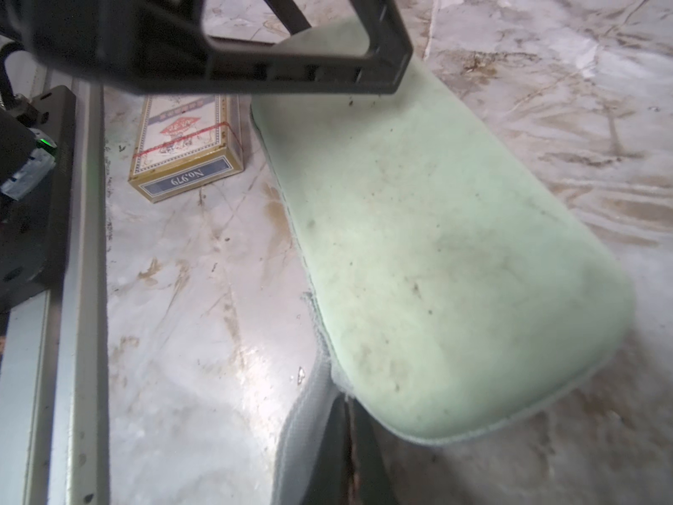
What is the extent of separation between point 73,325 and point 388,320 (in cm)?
16.2

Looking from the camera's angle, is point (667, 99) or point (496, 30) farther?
point (496, 30)

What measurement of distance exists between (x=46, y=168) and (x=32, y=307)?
0.303 ft

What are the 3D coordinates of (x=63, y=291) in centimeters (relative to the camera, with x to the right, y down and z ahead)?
(-14.7, 2.0, 16.0)

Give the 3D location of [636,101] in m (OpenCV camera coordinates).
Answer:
(0.152, -0.071, 0.135)

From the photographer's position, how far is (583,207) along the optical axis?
11.7 centimetres

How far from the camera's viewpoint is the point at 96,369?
0.450 feet

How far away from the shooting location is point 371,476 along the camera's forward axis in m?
0.063

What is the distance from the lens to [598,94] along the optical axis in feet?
0.468

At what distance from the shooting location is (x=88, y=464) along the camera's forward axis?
119 mm

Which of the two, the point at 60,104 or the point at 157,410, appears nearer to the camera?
the point at 157,410

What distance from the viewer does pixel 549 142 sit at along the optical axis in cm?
13.5

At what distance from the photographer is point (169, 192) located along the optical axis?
173 mm

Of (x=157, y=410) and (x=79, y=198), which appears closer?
(x=157, y=410)

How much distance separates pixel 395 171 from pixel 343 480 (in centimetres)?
8.7

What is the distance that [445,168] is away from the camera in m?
0.097
